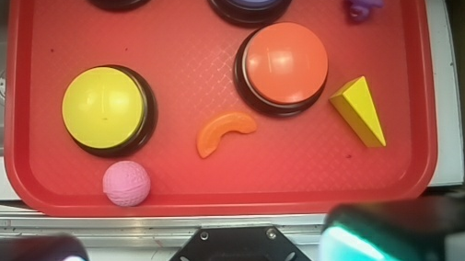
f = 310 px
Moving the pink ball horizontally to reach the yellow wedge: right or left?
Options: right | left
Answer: right
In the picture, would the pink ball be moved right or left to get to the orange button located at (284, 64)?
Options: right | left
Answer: right
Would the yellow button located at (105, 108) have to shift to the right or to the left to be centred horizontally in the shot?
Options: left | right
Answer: right
